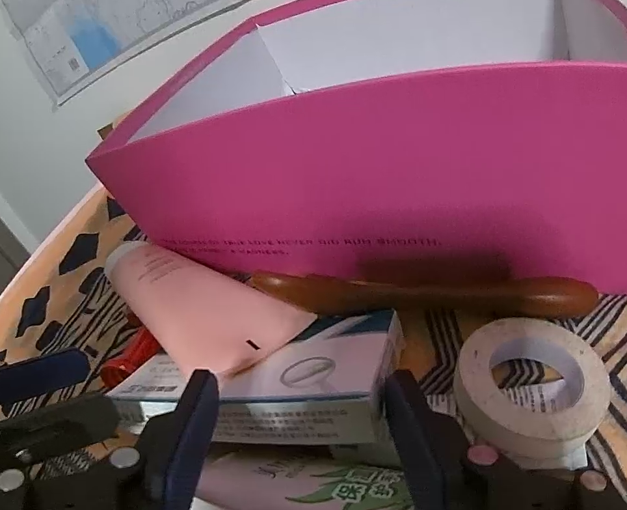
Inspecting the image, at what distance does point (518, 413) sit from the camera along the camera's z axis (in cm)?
10.6

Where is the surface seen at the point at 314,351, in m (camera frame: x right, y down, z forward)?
(0.000, 0.035, 0.142)

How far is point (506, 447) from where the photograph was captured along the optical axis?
0.104 meters

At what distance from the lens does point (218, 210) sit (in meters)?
0.203

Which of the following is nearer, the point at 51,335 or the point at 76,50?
the point at 51,335

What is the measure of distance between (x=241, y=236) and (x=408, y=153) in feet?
0.358

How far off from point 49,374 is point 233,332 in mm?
96

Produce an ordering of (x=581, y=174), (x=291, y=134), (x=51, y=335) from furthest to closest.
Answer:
(x=51, y=335)
(x=291, y=134)
(x=581, y=174)

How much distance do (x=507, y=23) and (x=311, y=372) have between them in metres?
0.315

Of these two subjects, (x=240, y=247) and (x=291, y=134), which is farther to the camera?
(x=240, y=247)

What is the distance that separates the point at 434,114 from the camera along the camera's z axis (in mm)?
119

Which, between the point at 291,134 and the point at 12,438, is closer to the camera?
the point at 12,438

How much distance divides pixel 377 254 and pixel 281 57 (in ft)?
0.932

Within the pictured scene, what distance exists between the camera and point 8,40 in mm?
528

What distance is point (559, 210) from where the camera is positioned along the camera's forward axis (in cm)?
12.5

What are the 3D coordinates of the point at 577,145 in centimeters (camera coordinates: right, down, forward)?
(8.4, -3.6, 10.4)

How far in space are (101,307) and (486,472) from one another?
0.980 ft

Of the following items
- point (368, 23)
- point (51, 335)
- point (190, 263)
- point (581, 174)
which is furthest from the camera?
point (368, 23)

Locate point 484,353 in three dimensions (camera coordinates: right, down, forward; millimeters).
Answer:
(61, 34, 130)

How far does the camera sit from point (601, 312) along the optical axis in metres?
0.137

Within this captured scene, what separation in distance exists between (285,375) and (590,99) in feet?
0.435

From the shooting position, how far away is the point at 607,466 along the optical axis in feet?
0.314

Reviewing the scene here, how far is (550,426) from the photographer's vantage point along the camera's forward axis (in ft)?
0.329
